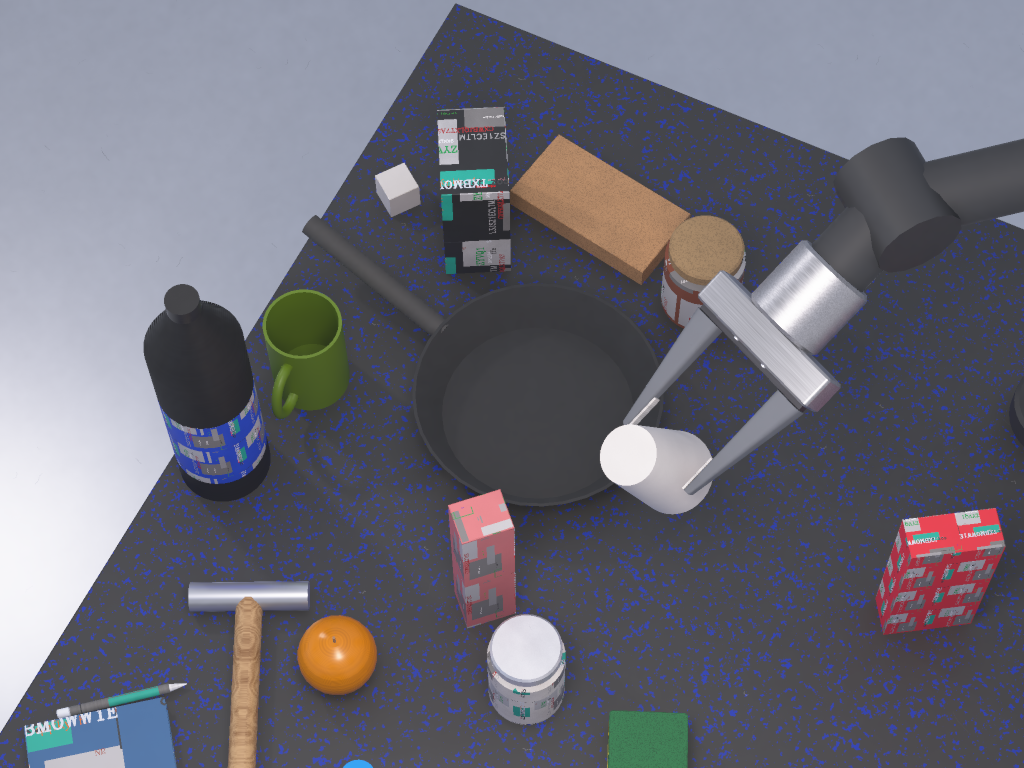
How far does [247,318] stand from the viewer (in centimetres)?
306.4

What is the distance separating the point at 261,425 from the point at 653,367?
1.245ft

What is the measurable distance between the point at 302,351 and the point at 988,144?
1291 millimetres

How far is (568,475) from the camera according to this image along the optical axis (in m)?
2.206

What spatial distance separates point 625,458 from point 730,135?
2.029 ft

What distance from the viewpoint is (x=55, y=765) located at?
81.35 inches

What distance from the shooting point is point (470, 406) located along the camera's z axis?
2.241m

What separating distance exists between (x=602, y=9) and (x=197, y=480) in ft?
4.448

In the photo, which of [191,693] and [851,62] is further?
[851,62]

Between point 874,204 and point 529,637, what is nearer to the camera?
point 874,204

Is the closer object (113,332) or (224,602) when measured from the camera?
(224,602)

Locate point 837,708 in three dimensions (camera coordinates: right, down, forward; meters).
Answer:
(0.296, 0.295, 2.100)

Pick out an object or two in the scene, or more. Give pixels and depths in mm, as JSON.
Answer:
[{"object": "jar", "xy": [526, 669], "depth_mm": 2003}, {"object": "box", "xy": [474, 189], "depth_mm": 2187}]

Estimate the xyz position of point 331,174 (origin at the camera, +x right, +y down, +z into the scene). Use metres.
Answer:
(-0.248, -0.287, 3.168)

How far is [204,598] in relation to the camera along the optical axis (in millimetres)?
2128

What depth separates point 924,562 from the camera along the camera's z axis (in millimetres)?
1987

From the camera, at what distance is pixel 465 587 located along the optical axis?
2.051 meters

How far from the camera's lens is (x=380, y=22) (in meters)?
3.287
